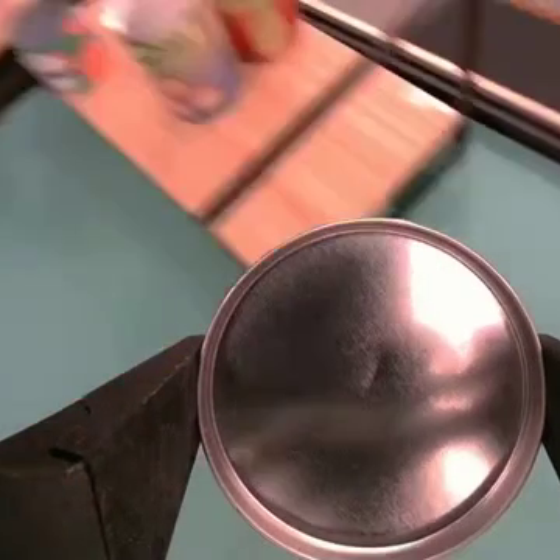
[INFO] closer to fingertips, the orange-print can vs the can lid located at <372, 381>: The can lid.
